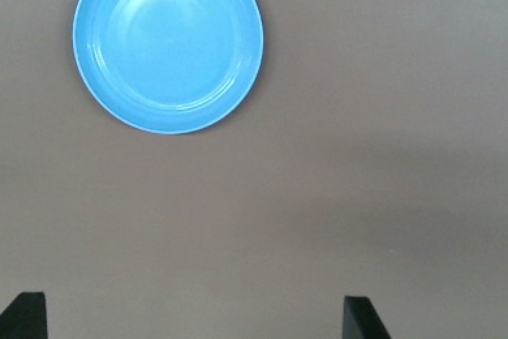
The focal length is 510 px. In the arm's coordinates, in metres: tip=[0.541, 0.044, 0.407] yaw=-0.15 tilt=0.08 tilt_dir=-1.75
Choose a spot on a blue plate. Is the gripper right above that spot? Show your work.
Blue plate: pixel (167, 25)
Going straight down, the gripper lands at: (219, 105)
Offset right in the picture ≈ -0.055 m
Offset up in the picture ≈ 0.087 m
Picture right, in the arm's axes = (cos(yaw), sin(yaw)) = (cos(-0.15), sin(-0.15)) = (0.989, -0.149)
Picture up, in the arm's axes = (-sin(yaw), cos(yaw)) = (0.149, 0.989)
Move = offset right × picture right + offset up × picture up = -0.055 × (0.989, -0.149) + 0.087 × (0.149, 0.989) = (-0.041, 0.094) m
New position = tip + move = (0.541, 0.044) + (-0.041, 0.094) = (0.500, 0.138) m
Distance to move = √((-0.041)² + 0.094²) = 0.103 m
Lined up (within 0.02 m)? 0.103 ≥ 0.02, so no
